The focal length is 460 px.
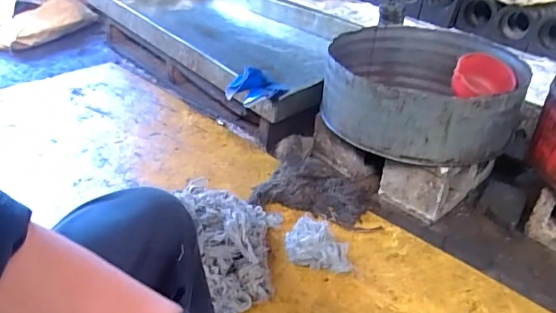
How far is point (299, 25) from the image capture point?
6.949 ft

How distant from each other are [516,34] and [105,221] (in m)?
2.456

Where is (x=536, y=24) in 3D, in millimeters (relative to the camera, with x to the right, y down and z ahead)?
(1328, -677, 2339)

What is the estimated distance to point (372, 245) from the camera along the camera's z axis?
1.164 m

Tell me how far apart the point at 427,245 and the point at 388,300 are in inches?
8.22

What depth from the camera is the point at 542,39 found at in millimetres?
2343

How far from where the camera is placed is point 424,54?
1.520 metres

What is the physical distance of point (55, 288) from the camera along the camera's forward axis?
31.4 cm

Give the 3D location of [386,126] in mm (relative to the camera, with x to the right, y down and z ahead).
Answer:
(272, -76, 1148)

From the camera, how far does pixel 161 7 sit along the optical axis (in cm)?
238.6

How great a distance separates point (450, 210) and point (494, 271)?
224mm

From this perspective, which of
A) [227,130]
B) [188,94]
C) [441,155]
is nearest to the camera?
[441,155]

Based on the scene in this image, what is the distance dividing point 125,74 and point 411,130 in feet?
4.326

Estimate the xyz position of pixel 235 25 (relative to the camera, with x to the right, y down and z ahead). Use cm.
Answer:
(-21.0, -64.6, 225.1)

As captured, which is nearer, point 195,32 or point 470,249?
point 470,249

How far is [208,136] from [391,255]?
29.03 inches

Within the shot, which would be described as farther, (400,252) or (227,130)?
(227,130)

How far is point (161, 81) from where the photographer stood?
1898mm

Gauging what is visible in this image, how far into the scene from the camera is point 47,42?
219.2cm

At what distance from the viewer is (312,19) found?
2.057 meters

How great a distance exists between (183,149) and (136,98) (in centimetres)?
41.9

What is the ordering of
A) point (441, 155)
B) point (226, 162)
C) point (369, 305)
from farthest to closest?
1. point (226, 162)
2. point (441, 155)
3. point (369, 305)

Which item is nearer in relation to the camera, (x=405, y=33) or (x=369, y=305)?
(x=369, y=305)
